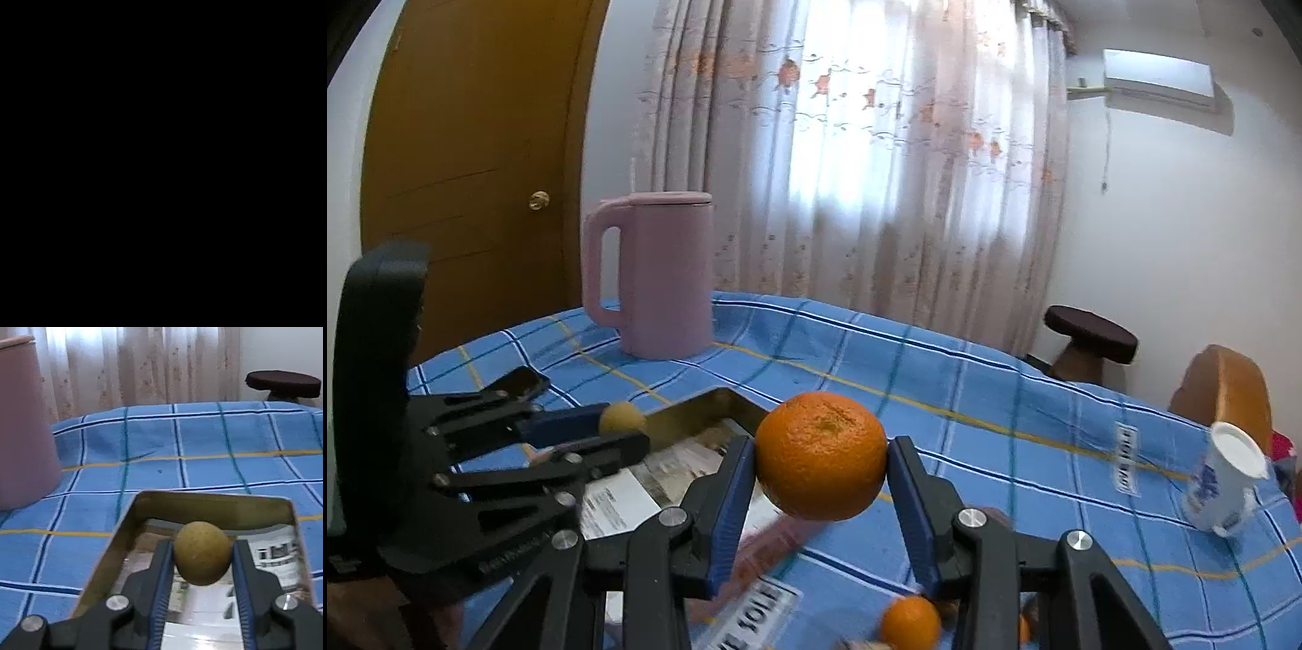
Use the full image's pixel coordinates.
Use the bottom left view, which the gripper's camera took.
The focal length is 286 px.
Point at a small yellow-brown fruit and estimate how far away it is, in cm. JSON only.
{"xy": [202, 553], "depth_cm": 10.8}
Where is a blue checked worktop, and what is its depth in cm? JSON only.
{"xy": [211, 447], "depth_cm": 43.4}
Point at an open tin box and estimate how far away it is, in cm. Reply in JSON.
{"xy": [211, 501], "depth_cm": 26.7}
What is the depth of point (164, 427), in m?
0.441
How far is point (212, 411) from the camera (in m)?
0.458
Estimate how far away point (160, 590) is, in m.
0.087
